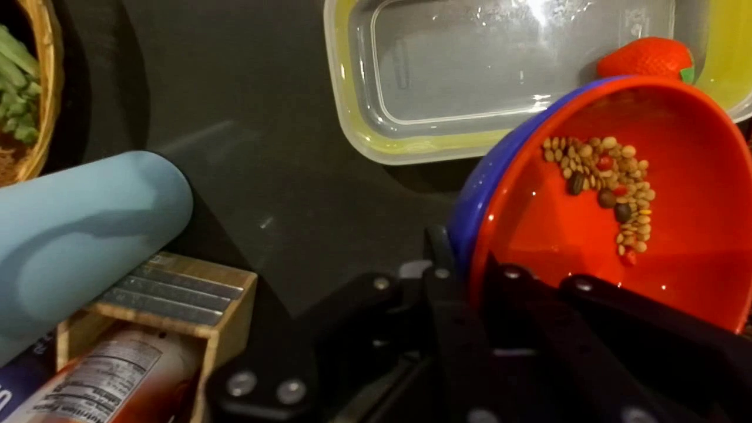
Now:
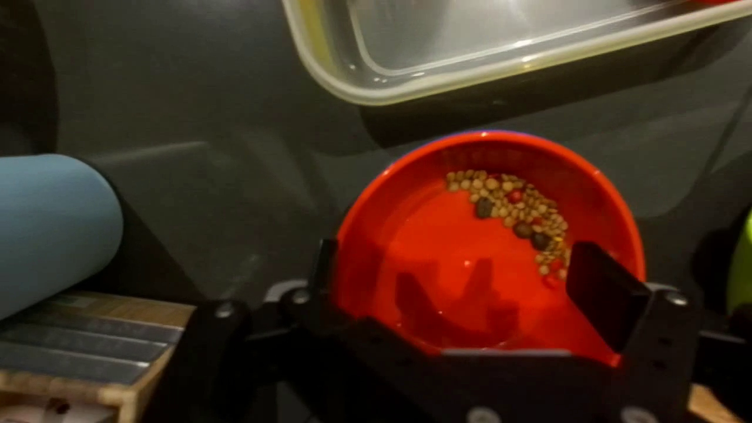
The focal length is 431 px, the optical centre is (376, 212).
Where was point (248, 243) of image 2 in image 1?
[284, 228]
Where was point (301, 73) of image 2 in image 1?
[336, 112]
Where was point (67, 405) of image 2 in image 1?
[164, 333]
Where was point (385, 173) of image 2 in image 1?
moved
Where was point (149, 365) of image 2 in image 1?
[222, 314]
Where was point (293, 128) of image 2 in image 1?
[325, 150]
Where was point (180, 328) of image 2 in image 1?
[238, 288]
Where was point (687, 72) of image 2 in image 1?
hidden
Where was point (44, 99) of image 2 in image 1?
[139, 108]
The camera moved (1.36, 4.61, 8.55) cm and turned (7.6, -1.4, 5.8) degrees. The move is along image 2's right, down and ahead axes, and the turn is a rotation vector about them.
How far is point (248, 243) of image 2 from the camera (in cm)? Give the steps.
Match in image 1: (284, 228)
Lens distortion: small
Without the rotation = (284, 228) rotated by (-7.6, 1.4, -5.8) degrees = (299, 294)
Parallax in x = 299 - 248 = 51 px
Pixels from centre = 299 - 376 = -77 px
Depth = (focal length * move right - pixels from centre * move ahead) / parallax = (431 * 1.36 - (-77) * 8.55) / 51 = (586.16 - (-658.35)) / 51 = 1244.51 / 51 = 24.4 cm
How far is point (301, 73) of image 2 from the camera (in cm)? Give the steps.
Match in image 1: (336, 112)
Lens distortion: small
Without the rotation = (336, 112) rotated by (-7.6, 1.4, -5.8) degrees = (341, 175)
Parallax in y = 175 - 73 = 102 px
Pixels from centre = 175 - 212 = -37 px
Depth = (focal length * move down - pixels from centre * move ahead) / parallax = (431 * 4.61 - (-37) * 8.55) / 102 = (1986.91 - (-316.35)) / 102 = 2303.26 / 102 = 22.6 cm
